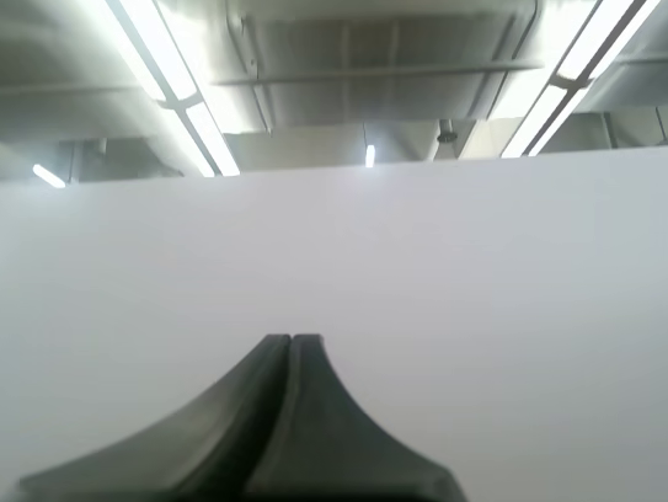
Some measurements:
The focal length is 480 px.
The spot at pixel (165, 102) is more remote from the camera than the spot at pixel (517, 217) by 1.742 meters.
The spot at pixel (308, 43) is more remote from the camera than the spot at pixel (508, 417) by 1.725 meters.
The spot at pixel (657, 167) is more remote from the camera than the spot at pixel (600, 464) by 0.095 meters.
